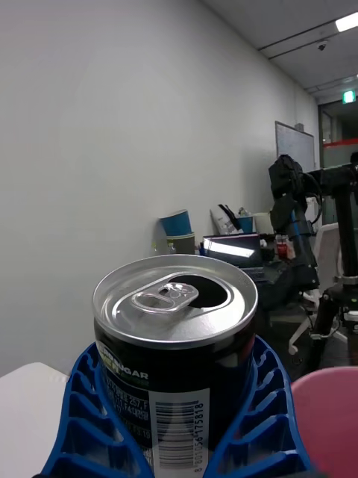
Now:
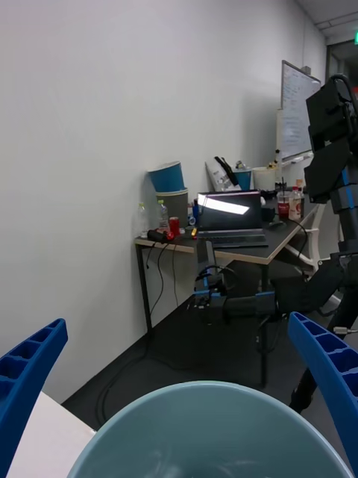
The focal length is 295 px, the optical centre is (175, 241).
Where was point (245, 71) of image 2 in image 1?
[243, 130]
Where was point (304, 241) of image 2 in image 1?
hidden
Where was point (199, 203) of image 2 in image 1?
[205, 246]
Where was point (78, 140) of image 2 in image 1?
[101, 193]
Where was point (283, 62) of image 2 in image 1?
[276, 122]
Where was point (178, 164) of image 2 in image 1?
[186, 212]
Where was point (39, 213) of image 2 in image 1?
[67, 254]
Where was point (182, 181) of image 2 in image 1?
[189, 226]
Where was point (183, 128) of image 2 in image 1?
[189, 180]
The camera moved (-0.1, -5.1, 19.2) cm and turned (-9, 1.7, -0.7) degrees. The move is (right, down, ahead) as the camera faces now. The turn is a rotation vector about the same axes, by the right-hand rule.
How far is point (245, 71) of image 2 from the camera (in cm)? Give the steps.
In image 1: (243, 130)
Lens distortion: small
Corrected for the turn = (243, 130) rotated by (9, -1.7, 0.7) degrees = (240, 75)
Parallax in x = 240 - 245 = -5 px, too small to triangulate
Depth by eye ≈ 263.6 cm
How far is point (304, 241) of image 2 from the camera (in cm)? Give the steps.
In image 1: hidden, so can't triangulate
Depth by eye ≈ 187.4 cm
